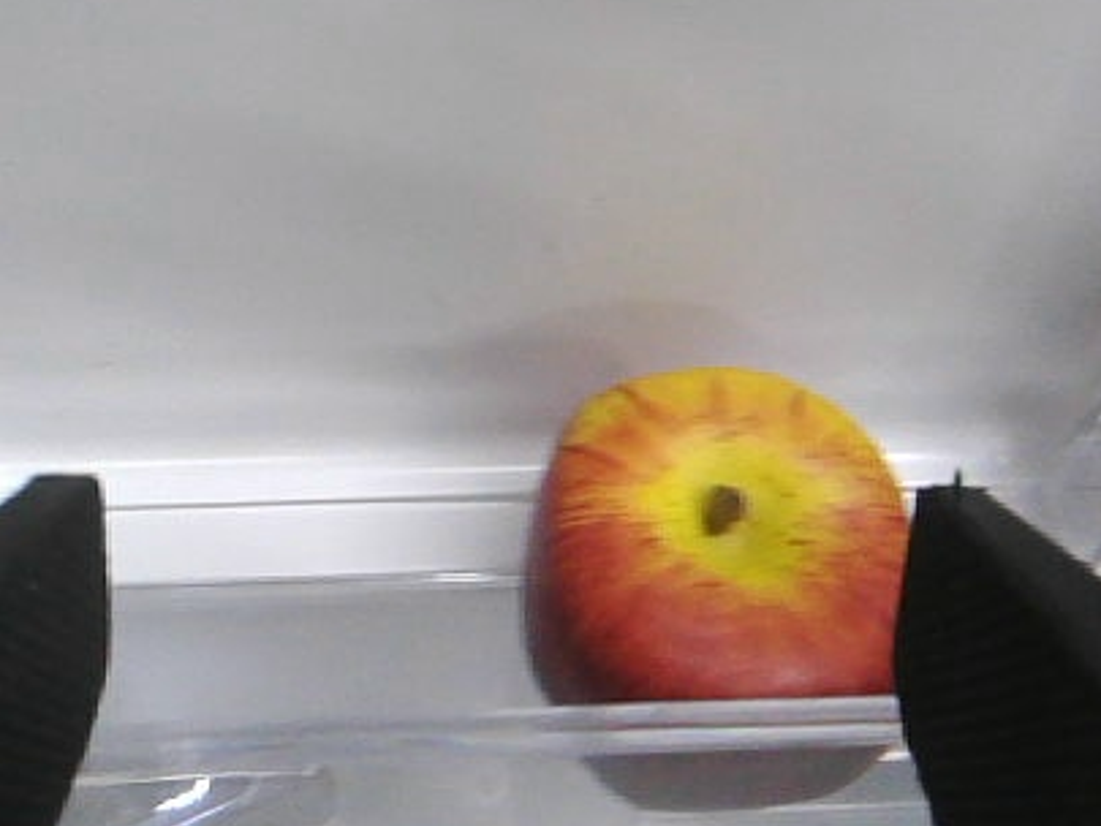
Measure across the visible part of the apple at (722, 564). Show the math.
True size ≈ 5.8 cm
Edge pixels: (717, 367), (726, 696)
Size in pixels = √((726 - 717)² + (696 - 367)²) = 329 px
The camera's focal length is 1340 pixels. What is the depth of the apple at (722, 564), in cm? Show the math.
Depth = focal length × true size / size in pixels = 1340 × 5.8 / 329 = 23.6 cm
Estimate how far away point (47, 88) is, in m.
0.209
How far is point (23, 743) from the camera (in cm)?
9.7
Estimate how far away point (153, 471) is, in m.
0.288
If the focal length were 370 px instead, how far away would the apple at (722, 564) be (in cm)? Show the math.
Depth = focal length × true size / size in pixels = 370 × 5.8 / 329 = 6.5 cm
